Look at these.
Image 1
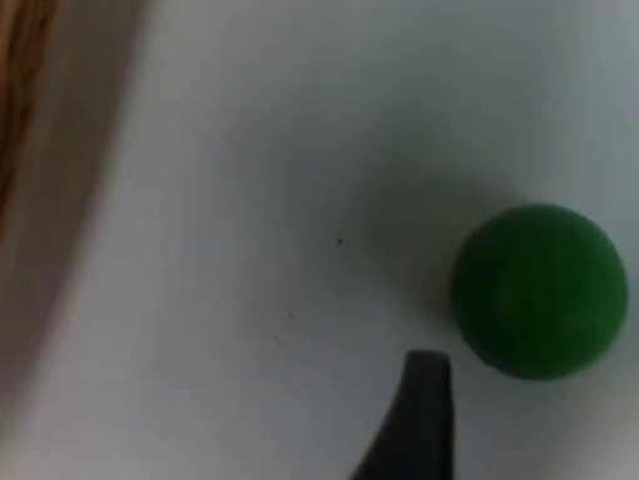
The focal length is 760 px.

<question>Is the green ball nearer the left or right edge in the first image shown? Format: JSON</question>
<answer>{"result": "right"}</answer>
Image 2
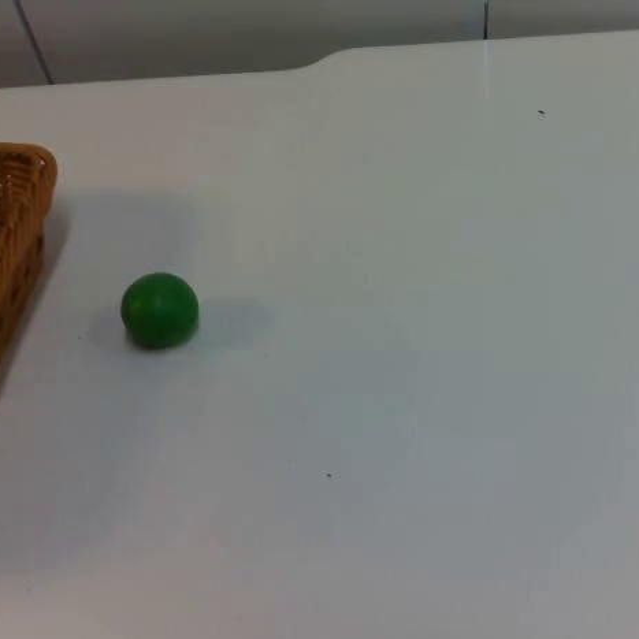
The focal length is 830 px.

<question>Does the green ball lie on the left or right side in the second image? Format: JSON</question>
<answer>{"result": "left"}</answer>
